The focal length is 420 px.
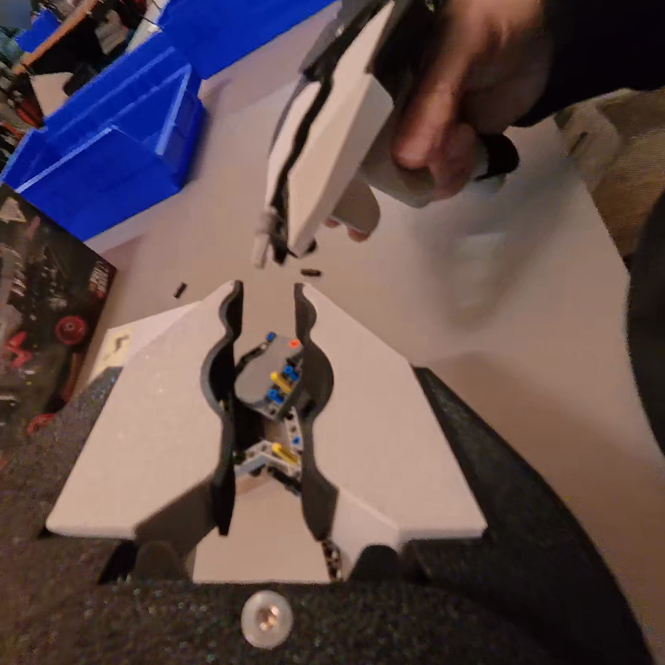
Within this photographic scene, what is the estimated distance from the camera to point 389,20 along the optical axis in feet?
0.512

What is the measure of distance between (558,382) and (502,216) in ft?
0.364

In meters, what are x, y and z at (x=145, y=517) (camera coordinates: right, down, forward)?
(-0.029, 0.029, 0.061)

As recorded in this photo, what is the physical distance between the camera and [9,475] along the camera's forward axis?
64 mm

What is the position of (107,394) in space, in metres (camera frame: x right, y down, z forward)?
(-0.048, 0.013, 0.082)

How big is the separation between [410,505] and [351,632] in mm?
24

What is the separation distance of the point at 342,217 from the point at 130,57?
543mm

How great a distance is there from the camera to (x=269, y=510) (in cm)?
23.7

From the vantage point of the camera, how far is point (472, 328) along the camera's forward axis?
245 millimetres

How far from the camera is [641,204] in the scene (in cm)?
104.9

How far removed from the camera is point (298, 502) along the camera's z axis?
233mm

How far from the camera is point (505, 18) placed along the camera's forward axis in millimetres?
199

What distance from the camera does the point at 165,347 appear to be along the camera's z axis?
0.319ft

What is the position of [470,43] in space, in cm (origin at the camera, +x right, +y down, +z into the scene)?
(5.5, -12.0, 18.6)

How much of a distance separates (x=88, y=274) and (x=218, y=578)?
343mm

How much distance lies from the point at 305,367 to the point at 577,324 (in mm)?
167

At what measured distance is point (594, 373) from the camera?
0.210 metres
